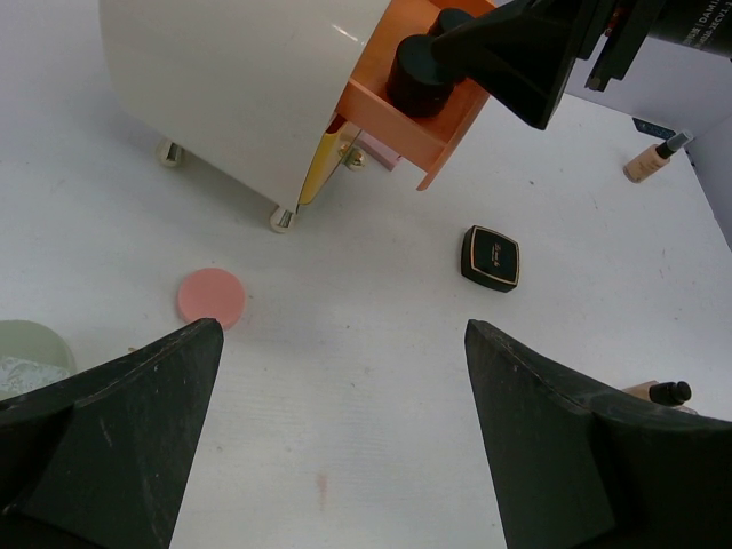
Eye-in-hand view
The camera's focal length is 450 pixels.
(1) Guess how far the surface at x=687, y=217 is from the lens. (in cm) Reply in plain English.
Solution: About 71.9 cm from the camera.
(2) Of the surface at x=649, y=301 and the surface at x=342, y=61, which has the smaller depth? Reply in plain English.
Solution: That would be the surface at x=342, y=61.
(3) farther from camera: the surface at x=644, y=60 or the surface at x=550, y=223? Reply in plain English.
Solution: I think the surface at x=644, y=60.
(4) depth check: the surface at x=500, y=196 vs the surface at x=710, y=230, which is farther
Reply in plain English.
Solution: The surface at x=710, y=230 is the more distant one.
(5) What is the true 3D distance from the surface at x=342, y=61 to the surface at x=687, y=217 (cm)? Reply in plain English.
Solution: Around 71.1 cm, point to point.
